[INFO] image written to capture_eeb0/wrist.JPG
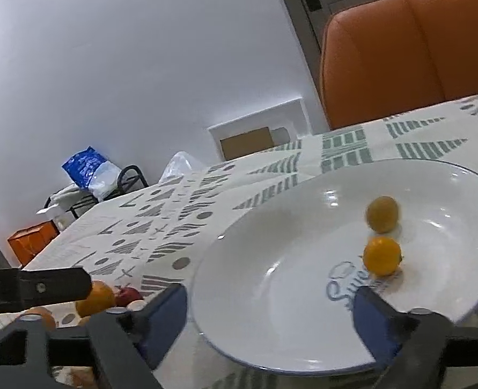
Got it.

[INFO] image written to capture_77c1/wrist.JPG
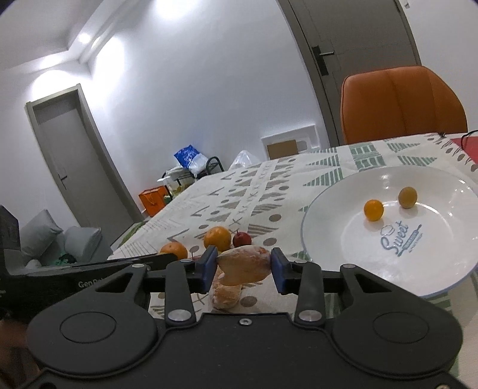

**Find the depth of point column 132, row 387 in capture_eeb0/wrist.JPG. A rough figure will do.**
6 cm.

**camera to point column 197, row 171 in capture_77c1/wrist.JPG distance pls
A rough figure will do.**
196 cm.

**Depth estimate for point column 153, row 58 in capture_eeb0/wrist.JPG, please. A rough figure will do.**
179 cm.

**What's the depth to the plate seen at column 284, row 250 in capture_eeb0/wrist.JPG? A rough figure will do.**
31 cm.

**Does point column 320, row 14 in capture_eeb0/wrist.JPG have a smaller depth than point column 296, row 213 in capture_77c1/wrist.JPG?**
No.

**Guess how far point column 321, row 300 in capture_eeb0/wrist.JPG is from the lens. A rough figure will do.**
25 cm.

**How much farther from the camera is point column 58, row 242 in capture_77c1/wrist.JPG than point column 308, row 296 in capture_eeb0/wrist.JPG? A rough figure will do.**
135 cm.

